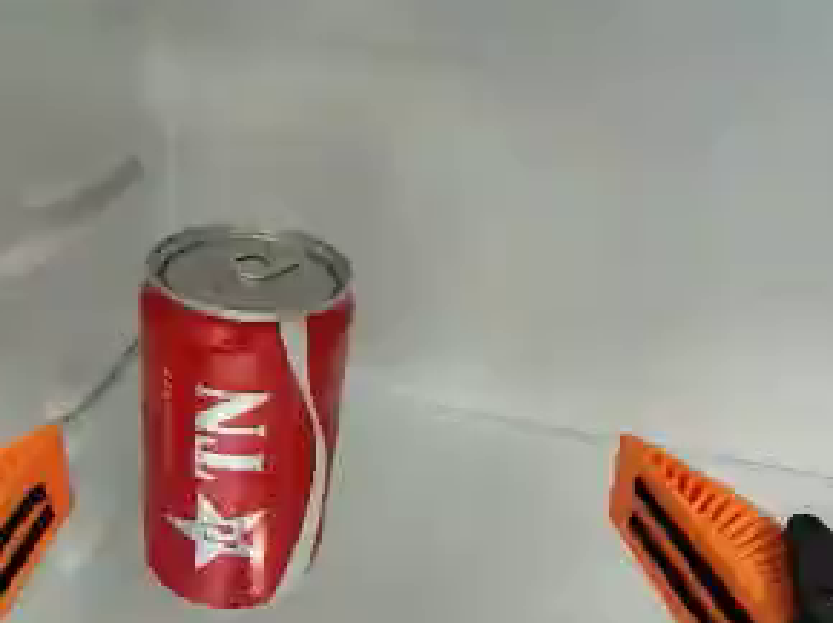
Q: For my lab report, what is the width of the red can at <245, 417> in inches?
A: 2.1
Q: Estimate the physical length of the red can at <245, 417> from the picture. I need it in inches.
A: 4.4
